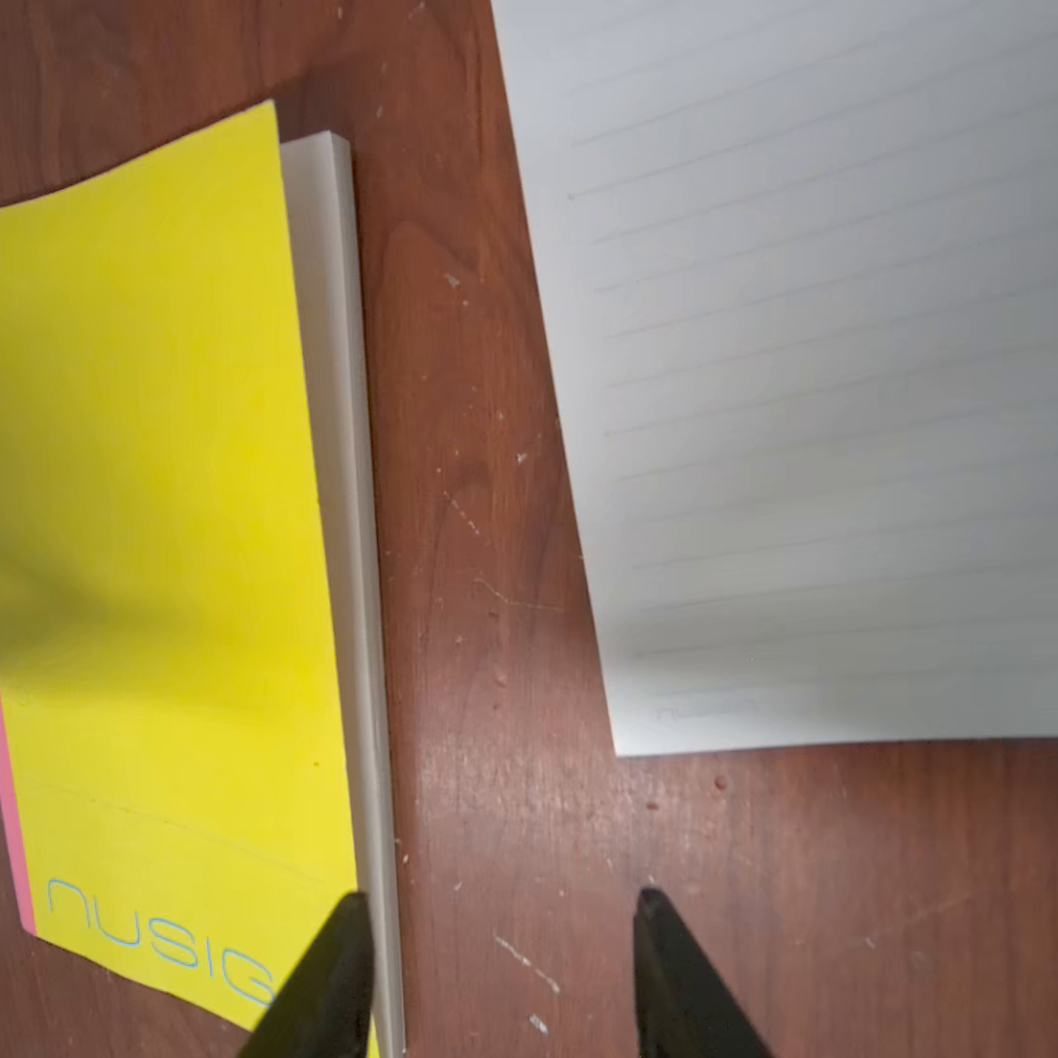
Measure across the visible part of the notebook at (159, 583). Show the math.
Physical span ~ 21.8 cm
Edge pixels: (129, 162), (189, 1001)
Apparent span = sqrt((189 - 129)**2 + (1001 - 162)**2) = 841 px
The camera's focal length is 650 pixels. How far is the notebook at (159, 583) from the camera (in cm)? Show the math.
Depth = focal length * physical span / apparent span = 650 * 21.8 / 841 = 16.8 cm
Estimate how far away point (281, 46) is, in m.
0.134
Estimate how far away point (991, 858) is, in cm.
11.3
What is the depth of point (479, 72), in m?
0.120
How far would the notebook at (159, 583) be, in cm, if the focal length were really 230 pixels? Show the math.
Depth = focal length * physical span / apparent span = 230 * 21.8 / 841 = 6.0 cm
